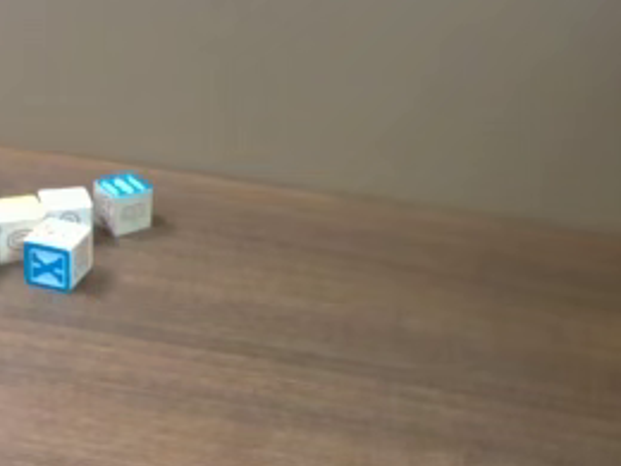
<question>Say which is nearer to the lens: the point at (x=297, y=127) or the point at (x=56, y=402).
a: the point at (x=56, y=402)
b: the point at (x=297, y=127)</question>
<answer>a</answer>
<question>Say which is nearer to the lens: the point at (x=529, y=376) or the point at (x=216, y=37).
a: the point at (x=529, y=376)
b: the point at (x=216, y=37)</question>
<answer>a</answer>
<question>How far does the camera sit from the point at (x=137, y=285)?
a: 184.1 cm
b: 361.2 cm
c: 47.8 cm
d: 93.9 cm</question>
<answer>c</answer>
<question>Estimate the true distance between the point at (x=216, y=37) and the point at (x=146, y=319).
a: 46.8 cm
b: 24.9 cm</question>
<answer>b</answer>
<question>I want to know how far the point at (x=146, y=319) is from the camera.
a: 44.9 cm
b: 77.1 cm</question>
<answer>a</answer>
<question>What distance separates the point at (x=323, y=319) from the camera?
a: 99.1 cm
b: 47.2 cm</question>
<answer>b</answer>
